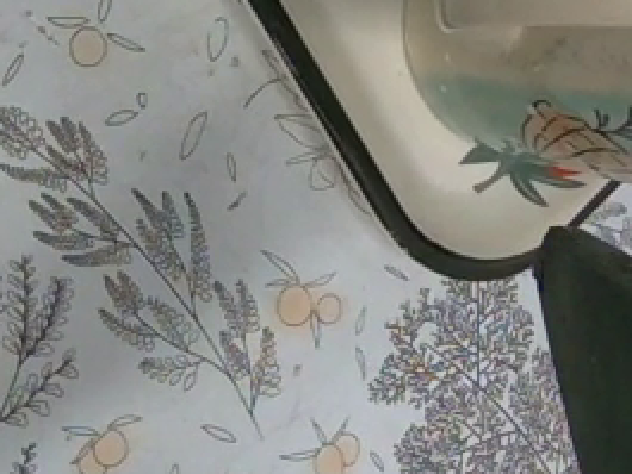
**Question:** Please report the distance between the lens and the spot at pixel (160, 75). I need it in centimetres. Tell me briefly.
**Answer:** Roughly 24.9 cm from the viewpoint.

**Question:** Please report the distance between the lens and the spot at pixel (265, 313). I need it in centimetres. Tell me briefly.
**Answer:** Roughly 27.6 cm from the viewpoint.

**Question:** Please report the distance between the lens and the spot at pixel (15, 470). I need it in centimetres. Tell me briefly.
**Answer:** Roughly 24.9 cm from the viewpoint.

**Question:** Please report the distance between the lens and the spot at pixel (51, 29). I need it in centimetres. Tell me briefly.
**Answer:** Roughly 23.3 cm from the viewpoint.

